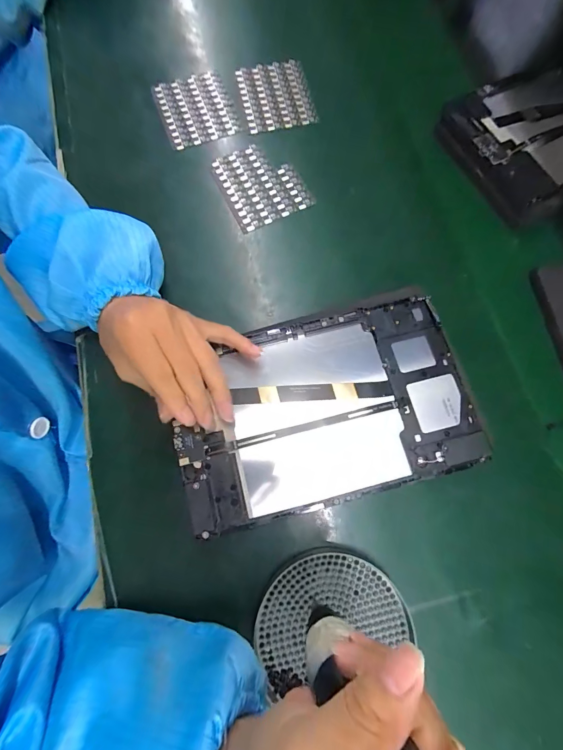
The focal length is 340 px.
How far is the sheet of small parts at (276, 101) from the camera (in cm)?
39.2
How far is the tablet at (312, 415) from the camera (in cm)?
27.6
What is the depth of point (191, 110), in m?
0.385
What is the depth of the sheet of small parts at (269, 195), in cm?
36.1
